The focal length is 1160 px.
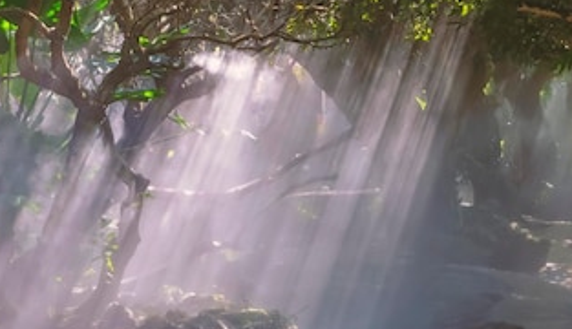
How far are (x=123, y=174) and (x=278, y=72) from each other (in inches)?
550

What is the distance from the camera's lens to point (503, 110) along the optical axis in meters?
34.9

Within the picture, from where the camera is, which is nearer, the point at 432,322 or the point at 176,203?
the point at 432,322

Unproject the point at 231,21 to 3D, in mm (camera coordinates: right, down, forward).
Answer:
(-718, -1877, 15116)

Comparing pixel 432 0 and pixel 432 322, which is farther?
pixel 432 322

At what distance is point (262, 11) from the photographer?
47.1 ft

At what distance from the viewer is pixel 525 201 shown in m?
32.9

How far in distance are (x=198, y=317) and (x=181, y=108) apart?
13864mm

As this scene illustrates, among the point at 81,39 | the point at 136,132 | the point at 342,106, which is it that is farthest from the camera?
the point at 342,106

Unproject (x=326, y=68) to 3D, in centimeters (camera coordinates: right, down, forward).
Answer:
(78, -185, 2237)

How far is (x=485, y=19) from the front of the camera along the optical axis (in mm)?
10831

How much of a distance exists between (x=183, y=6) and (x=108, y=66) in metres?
4.35

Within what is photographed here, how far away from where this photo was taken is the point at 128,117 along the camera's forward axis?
673 inches

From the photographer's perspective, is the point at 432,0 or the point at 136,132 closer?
the point at 432,0

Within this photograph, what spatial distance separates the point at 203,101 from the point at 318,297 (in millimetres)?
9050

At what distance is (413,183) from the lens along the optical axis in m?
26.3

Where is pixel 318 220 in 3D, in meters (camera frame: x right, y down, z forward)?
(0.83, 1.41, 29.55)

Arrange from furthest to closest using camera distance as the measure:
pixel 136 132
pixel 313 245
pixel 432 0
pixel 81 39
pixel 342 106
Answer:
pixel 313 245
pixel 342 106
pixel 136 132
pixel 81 39
pixel 432 0

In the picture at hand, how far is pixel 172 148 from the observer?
26.4m

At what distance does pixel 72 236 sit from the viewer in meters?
14.9

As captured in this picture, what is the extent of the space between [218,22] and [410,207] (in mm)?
12706

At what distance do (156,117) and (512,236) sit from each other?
12258mm

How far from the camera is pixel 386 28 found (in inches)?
686
